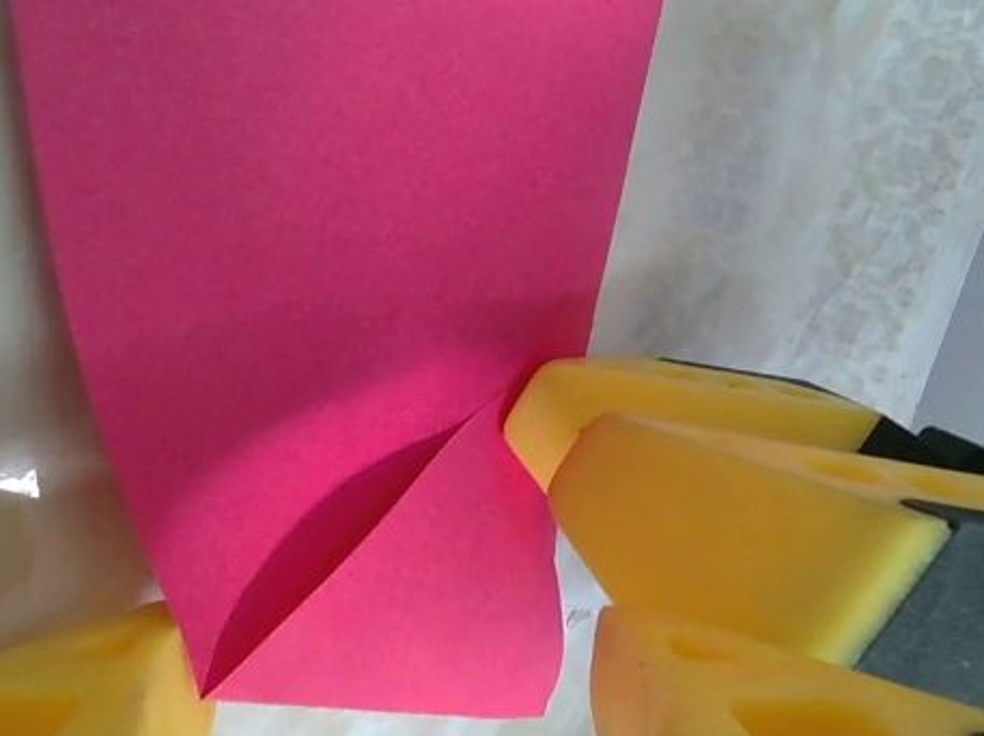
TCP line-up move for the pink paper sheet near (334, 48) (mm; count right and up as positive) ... -8, 60
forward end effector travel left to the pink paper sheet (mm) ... 22
